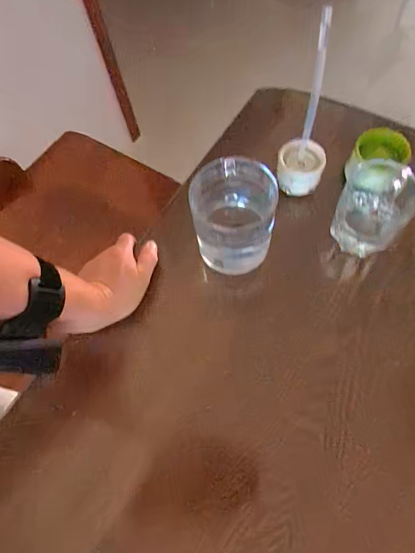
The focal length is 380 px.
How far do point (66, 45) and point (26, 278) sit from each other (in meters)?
0.479

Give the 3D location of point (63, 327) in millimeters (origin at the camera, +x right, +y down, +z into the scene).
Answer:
(-144, 52, 383)

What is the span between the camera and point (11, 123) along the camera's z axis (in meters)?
0.802

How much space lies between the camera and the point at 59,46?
62.8cm

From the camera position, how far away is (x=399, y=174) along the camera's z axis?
1.358 ft

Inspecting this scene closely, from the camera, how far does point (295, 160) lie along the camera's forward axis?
19.23 inches

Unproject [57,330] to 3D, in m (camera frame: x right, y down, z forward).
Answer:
(-0.148, 0.054, 0.378)

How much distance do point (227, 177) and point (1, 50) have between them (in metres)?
0.452

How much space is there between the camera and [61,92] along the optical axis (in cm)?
77.0

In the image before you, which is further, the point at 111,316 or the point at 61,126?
the point at 61,126

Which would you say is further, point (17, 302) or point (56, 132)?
point (56, 132)

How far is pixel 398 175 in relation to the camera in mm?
414

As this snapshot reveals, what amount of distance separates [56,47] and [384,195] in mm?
559

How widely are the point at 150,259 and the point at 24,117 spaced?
55.8 centimetres

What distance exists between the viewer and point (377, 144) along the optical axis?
1.613ft

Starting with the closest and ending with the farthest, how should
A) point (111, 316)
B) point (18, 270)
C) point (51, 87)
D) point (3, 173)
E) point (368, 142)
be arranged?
point (18, 270) → point (111, 316) → point (368, 142) → point (51, 87) → point (3, 173)

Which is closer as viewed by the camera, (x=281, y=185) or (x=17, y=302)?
(x=17, y=302)

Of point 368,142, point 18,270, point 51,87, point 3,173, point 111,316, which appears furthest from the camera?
point 3,173

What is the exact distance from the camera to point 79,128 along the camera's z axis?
0.918 m

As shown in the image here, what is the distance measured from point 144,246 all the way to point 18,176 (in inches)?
23.47

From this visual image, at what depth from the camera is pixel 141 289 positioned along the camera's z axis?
42.2 centimetres

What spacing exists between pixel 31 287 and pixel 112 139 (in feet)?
2.407

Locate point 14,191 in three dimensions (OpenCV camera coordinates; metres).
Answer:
(-0.443, -0.195, 0.894)
